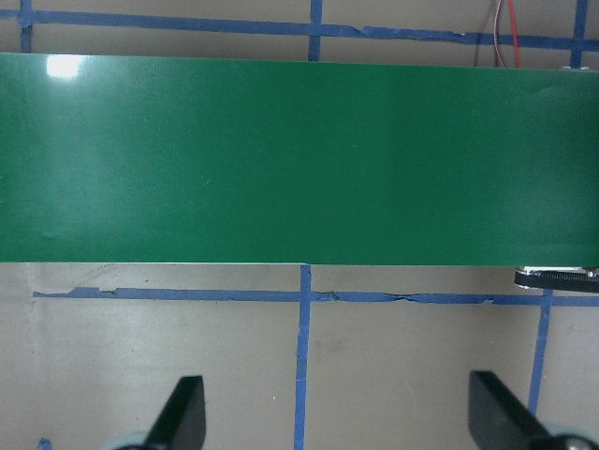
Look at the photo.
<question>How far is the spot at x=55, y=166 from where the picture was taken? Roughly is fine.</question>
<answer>Roughly 13 inches.</answer>
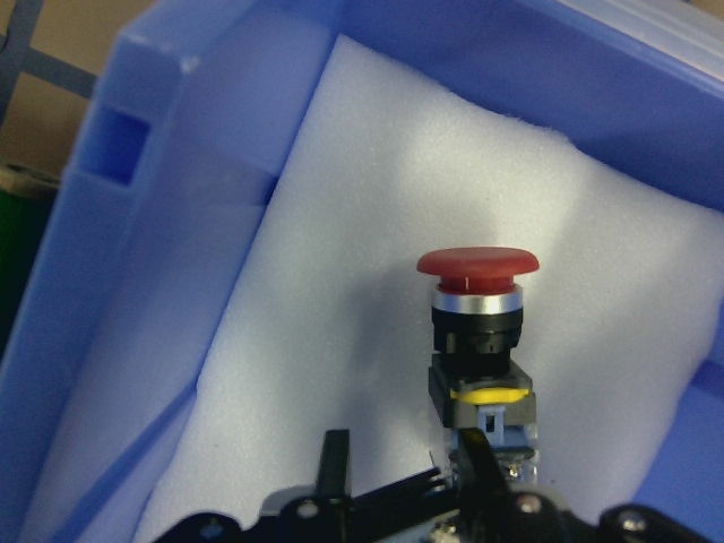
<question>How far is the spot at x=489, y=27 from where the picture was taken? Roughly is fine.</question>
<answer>Roughly 6 inches.</answer>
